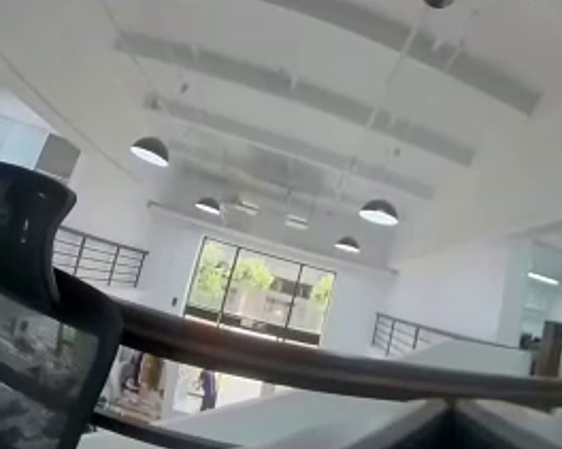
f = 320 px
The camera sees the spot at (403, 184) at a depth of 16.7 ft.
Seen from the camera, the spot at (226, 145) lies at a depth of 20.1 ft.
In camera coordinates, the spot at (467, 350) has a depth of 6.3 ft.
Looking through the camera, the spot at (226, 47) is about 13.5 ft away.
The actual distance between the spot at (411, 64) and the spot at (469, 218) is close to 6.9 ft.
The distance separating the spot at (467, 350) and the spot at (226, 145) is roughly 17.3 ft.
